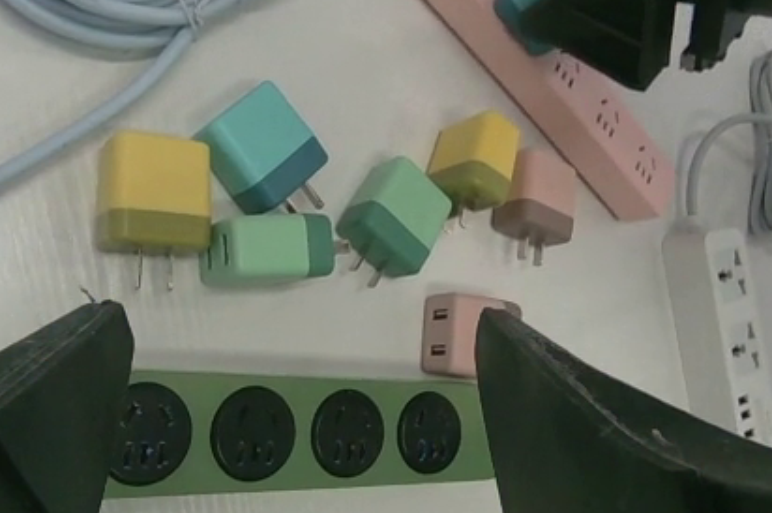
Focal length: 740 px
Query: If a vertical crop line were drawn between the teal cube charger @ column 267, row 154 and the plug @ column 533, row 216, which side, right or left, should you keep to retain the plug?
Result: right
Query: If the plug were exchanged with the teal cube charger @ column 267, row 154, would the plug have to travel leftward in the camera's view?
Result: yes
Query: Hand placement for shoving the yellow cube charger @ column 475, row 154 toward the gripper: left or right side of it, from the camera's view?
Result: right
